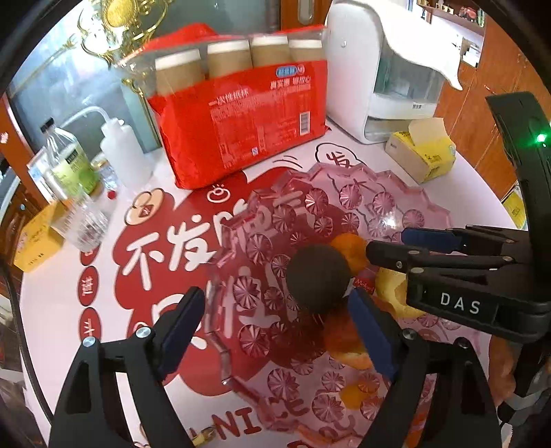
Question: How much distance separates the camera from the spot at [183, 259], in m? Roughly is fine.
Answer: 0.24

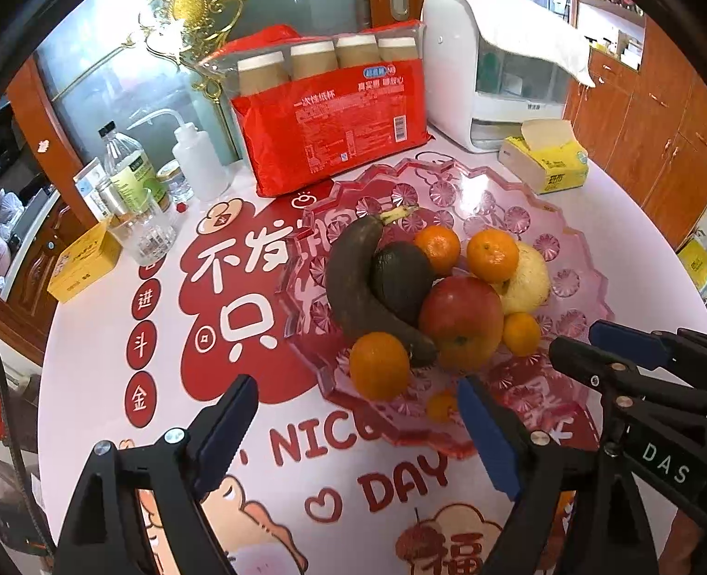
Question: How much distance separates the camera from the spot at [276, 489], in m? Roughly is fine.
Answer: 0.17

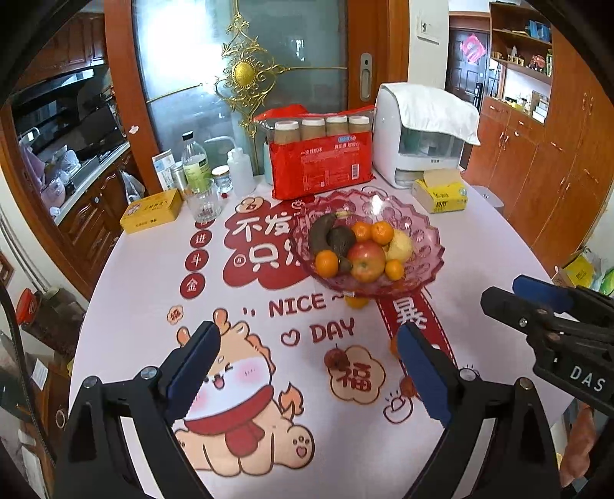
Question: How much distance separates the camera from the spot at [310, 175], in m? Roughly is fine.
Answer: 0.54

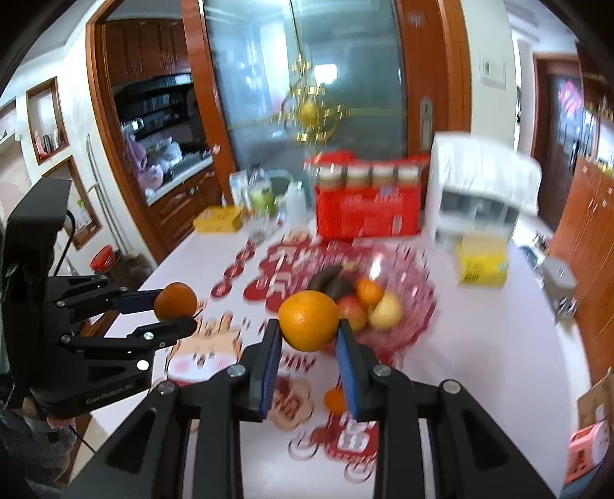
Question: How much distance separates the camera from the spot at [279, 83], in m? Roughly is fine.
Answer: 0.55

